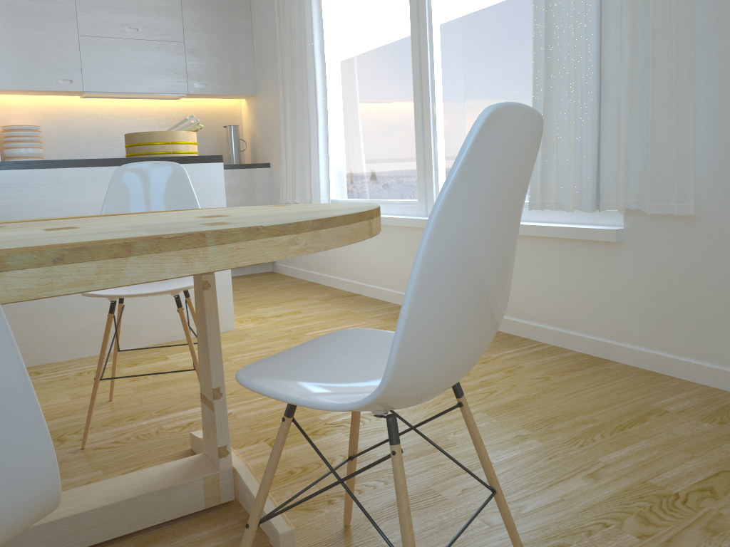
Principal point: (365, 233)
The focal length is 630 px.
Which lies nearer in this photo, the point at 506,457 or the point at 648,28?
the point at 506,457

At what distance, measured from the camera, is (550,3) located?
2.57 metres

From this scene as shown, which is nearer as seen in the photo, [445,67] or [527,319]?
[527,319]

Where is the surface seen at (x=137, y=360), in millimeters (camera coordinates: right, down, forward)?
(-1060, 590, 2946)

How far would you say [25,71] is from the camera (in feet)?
15.1

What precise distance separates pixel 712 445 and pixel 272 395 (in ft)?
4.62

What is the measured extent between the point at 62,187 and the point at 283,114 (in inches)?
88.8

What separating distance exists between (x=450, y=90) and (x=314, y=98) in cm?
133

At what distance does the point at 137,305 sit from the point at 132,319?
0.25 feet

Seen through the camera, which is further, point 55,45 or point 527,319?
point 55,45

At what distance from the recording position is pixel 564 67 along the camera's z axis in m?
2.53

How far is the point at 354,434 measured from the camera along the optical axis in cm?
133

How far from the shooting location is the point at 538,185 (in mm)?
2715

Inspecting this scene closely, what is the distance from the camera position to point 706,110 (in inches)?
84.9

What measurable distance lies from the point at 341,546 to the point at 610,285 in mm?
1645

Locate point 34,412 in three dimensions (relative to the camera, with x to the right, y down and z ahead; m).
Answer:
(-0.30, 0.16, 0.57)

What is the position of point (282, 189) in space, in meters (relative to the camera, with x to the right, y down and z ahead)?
(-0.66, -0.35, 5.04)

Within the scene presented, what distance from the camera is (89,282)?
906 millimetres

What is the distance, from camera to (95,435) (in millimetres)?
2071

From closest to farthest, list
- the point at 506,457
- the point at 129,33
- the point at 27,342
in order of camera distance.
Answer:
1. the point at 506,457
2. the point at 27,342
3. the point at 129,33

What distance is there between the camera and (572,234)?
8.65ft

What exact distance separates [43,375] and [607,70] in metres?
2.67

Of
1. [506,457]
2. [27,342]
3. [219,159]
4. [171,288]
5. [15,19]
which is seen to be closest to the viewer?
[506,457]
